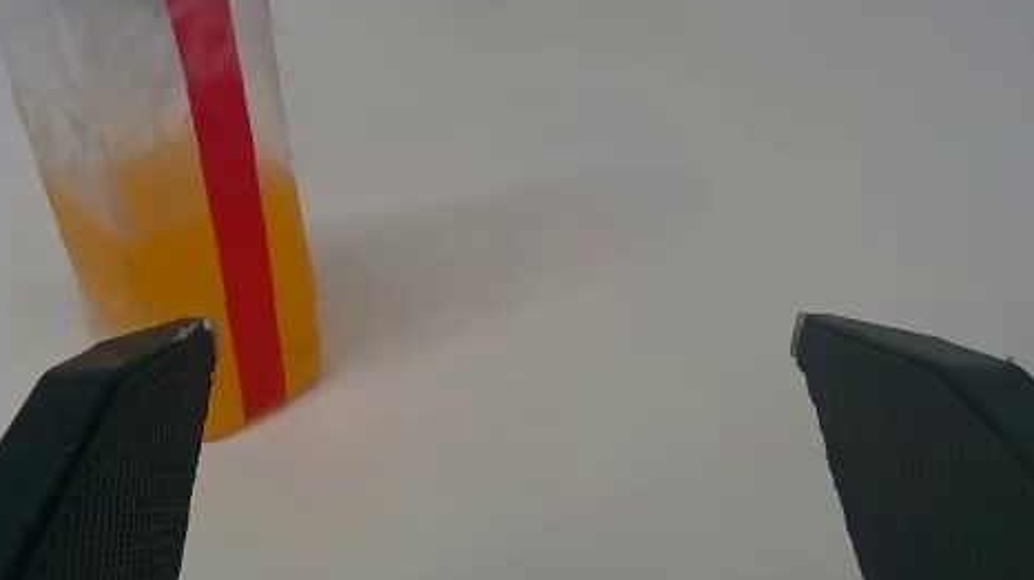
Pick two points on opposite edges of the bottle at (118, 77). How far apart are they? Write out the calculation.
Actual size ≈ 5.5 cm
Edges: (17, 106), (271, 35)
Size in the image = sqrt((271 - 17)^2 + (106 - 35)^2) = 264 px
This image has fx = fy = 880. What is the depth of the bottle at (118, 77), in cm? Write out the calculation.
Distance from the camera = focal length * actual size / size in the image = 880 * 5.5 / 264 = 18.3 cm
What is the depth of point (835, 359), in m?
0.095
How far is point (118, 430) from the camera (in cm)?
7.3
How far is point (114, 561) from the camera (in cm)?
7.1
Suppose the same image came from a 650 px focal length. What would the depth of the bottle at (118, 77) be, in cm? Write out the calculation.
Distance from the camera = focal length * actual size / size in the image = 650 * 5.5 / 264 = 13.5 cm
